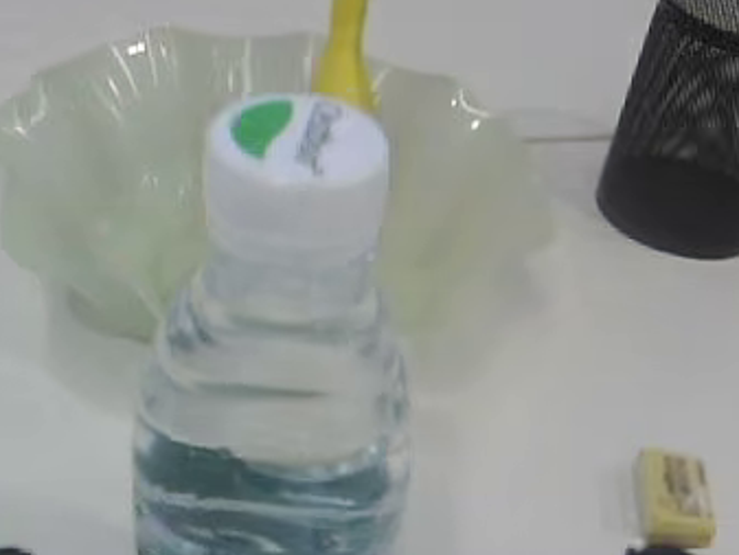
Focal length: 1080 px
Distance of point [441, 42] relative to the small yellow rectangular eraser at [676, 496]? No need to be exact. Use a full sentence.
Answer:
A straight line from the small yellow rectangular eraser at [676, 496] to point [441, 42] would be 0.37 m long.
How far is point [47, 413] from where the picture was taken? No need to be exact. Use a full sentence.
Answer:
The scene depth at point [47, 413] is 0.37 m.
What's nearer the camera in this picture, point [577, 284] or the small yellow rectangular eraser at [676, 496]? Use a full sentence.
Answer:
Depth-wise, of point [577, 284] and the small yellow rectangular eraser at [676, 496], the nearer is the small yellow rectangular eraser at [676, 496].
